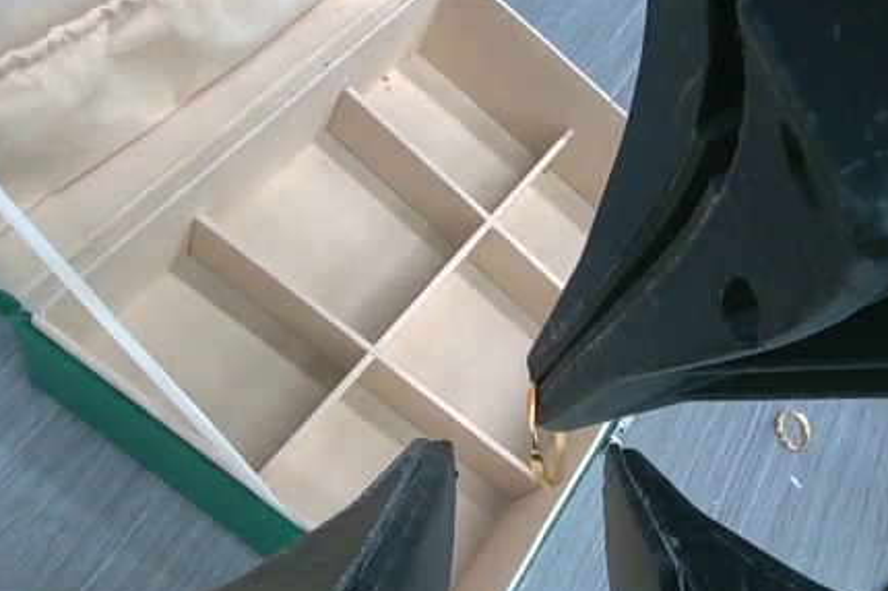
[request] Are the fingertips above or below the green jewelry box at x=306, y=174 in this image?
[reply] Below
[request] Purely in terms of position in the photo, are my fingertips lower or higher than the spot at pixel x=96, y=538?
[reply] Higher
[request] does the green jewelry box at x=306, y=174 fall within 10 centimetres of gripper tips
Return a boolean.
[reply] False
